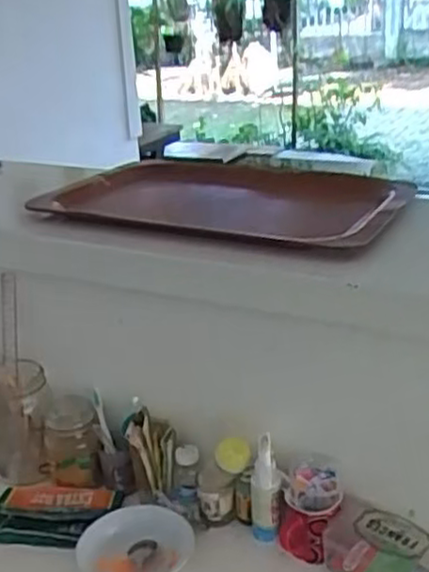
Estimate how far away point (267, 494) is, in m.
0.894
